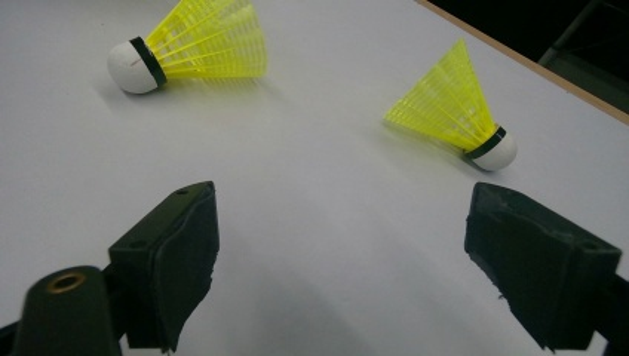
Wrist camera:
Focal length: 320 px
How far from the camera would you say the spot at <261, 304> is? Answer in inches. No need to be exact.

The spot at <261, 304> sits about 5 inches away.

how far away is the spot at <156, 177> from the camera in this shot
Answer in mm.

151 millimeters or so.

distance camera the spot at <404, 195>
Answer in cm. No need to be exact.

Roughly 18 centimeters from the viewpoint.

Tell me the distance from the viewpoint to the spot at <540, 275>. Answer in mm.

Roughly 71 millimeters.

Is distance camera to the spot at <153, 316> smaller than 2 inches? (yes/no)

No.

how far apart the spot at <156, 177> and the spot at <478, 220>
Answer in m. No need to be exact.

Somewhere around 0.14 meters.

